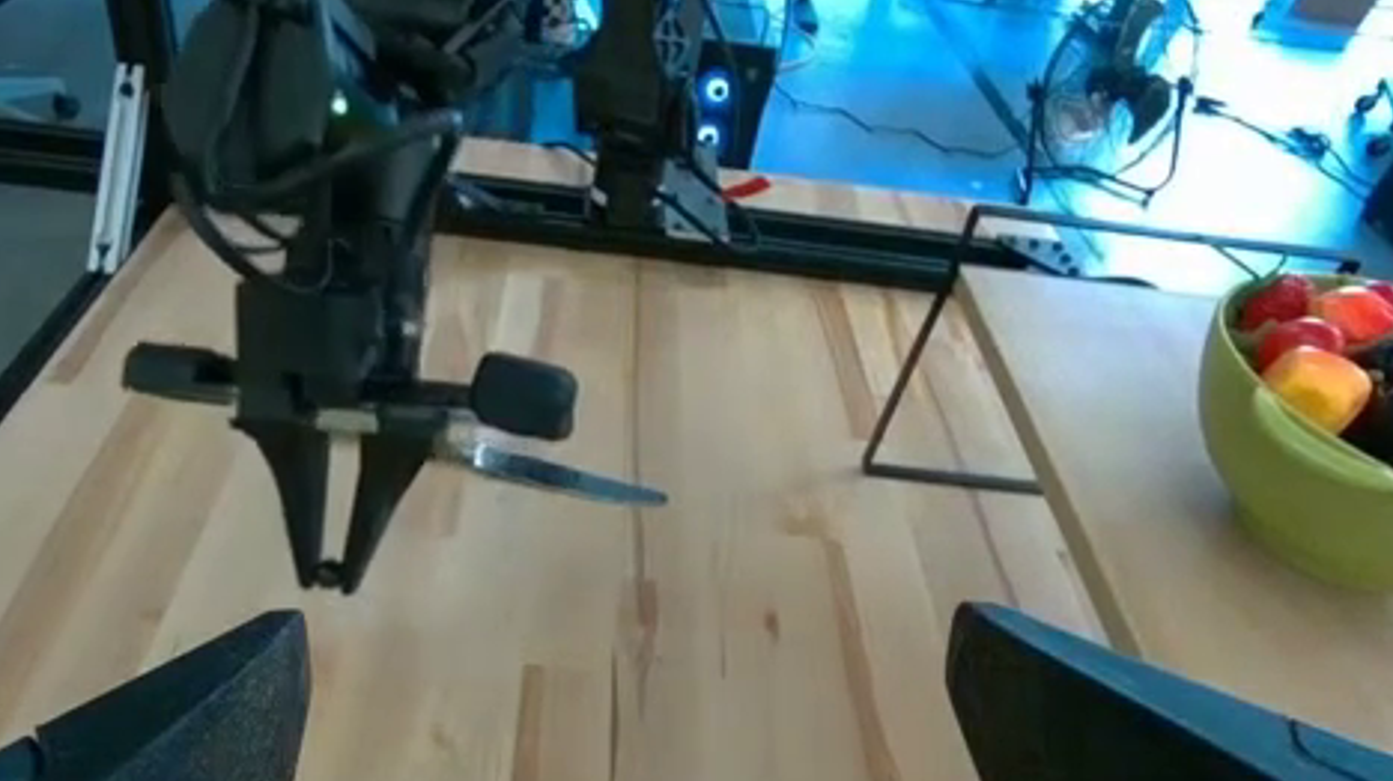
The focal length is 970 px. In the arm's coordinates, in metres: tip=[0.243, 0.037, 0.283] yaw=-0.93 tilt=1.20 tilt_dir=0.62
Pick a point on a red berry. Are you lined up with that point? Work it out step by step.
Red berry: at (1278, 302)
Spot straight below the gripper: below the image
Gap right in the image: about 0.265 m
Gap up in the image: about 0.250 m
Image right, in the arm's axes = (cos(yaw), sin(yaw)) = (cos(-0.93), sin(-0.93)) = (0.598, -0.802)
Image up, in the arm's axes = (-sin(yaw), cos(yaw)) = (0.802, 0.598)
Move = gap right * image right + gap up * image up = 0.265 * (0.598, -0.802) + 0.250 * (0.802, 0.598) = (0.359, -0.063) m
Target = tip + move = (0.243, 0.037) + (0.359, -0.063) = (0.602, -0.026) m
Length of the move = sqrt(0.359^2 + (-0.063)^2) = 0.364 m
Lined up (within 0.02 m)? 0.364 >= 0.02, so no
